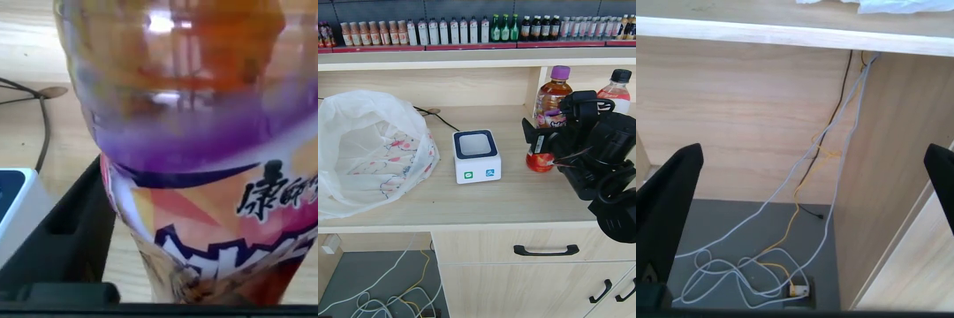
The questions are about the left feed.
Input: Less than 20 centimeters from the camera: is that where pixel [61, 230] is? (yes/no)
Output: Yes
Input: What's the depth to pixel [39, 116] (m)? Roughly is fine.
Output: 0.42 meters
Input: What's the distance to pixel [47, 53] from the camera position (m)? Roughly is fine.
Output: 0.49 meters
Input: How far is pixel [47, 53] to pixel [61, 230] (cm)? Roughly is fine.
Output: 47 centimeters
